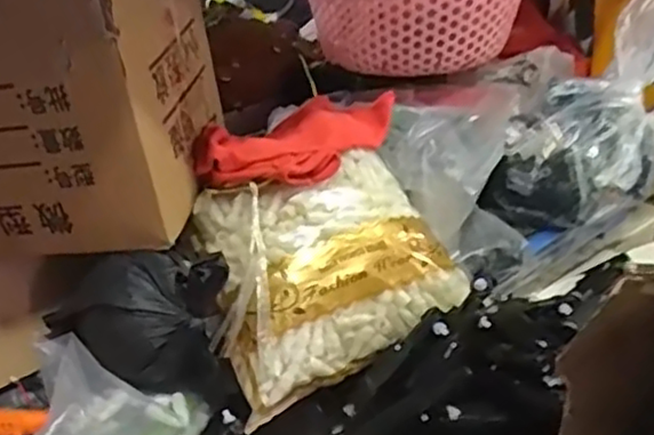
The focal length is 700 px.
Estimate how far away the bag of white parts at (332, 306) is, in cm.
60.5
